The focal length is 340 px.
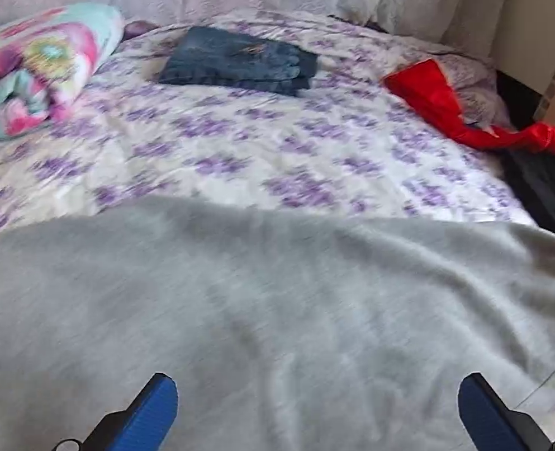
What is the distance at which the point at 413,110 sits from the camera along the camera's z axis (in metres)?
0.654

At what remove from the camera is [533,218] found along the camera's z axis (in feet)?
1.365

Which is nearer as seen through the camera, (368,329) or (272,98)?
(368,329)

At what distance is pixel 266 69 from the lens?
53.0 cm

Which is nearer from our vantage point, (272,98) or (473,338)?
(473,338)

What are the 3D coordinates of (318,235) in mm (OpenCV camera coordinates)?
(30, 7, 251)

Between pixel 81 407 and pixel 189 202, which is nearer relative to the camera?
pixel 81 407

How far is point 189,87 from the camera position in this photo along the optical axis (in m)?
0.516

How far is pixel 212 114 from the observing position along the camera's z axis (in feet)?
1.452

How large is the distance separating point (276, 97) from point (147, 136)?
0.243 meters

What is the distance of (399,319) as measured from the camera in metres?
0.208

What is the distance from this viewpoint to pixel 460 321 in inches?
8.41

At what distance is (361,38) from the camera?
71.5 centimetres

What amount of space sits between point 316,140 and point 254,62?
8.58 inches

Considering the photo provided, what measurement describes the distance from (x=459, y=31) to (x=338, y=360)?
105.3cm

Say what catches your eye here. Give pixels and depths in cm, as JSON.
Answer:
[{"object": "purple-flowered bedspread", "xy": [263, 160], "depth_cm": 36.1}]

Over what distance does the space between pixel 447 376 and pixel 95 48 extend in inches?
24.07

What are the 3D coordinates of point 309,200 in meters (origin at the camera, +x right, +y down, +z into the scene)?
(0.029, -0.024, 0.316)
